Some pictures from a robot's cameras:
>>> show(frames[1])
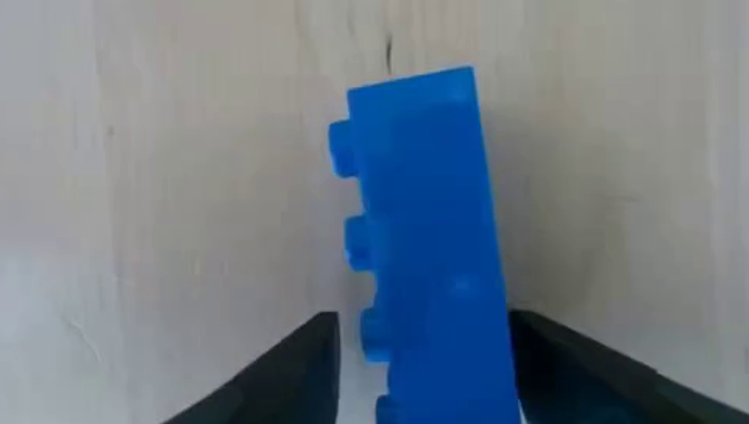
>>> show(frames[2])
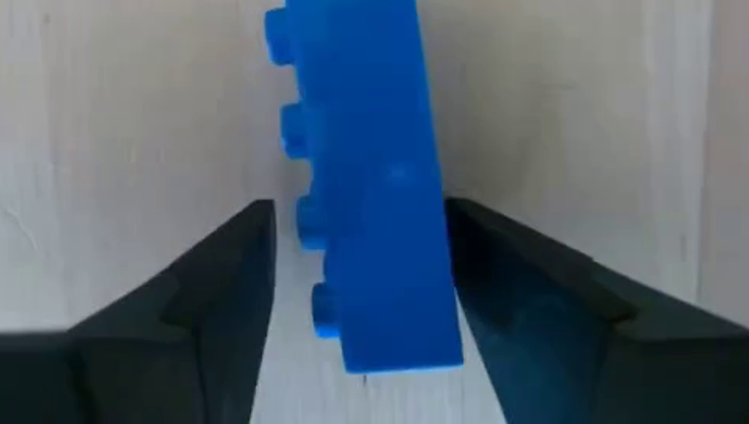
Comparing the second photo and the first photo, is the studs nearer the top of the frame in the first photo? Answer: No.
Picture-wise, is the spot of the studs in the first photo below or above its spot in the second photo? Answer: Below.
